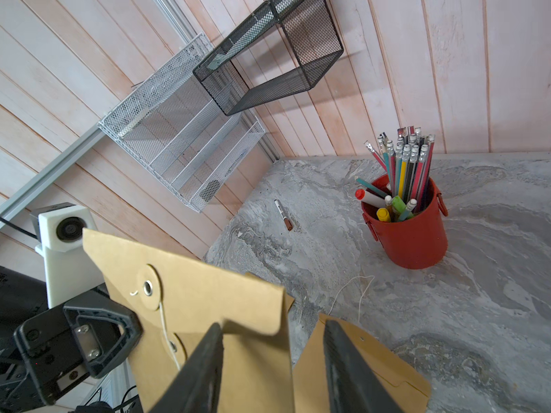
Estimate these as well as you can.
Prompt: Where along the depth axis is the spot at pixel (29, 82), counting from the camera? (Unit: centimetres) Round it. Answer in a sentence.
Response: Looking through the camera, the spot at pixel (29, 82) is about 52 centimetres away.

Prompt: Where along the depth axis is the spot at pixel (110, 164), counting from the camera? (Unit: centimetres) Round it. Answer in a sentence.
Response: Looking through the camera, the spot at pixel (110, 164) is about 62 centimetres away.

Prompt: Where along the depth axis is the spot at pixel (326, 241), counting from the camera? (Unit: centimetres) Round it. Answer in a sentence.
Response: Looking through the camera, the spot at pixel (326, 241) is about 51 centimetres away.

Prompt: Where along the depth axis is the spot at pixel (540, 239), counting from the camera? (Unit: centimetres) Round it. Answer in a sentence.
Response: Looking through the camera, the spot at pixel (540, 239) is about 30 centimetres away.

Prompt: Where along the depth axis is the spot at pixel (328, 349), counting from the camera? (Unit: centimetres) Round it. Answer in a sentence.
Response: Looking through the camera, the spot at pixel (328, 349) is about 9 centimetres away.

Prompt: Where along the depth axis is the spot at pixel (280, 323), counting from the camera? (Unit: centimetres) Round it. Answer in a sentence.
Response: Looking through the camera, the spot at pixel (280, 323) is about 9 centimetres away.

